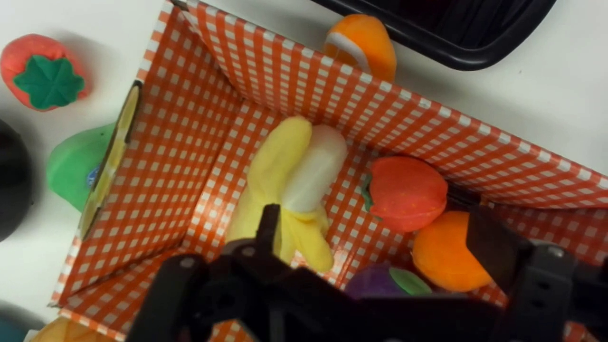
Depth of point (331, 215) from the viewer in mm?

267 millimetres

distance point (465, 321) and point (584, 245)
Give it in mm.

157 millimetres

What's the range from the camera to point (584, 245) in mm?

193 millimetres

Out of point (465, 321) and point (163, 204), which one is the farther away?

point (163, 204)

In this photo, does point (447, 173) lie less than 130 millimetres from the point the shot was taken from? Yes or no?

no

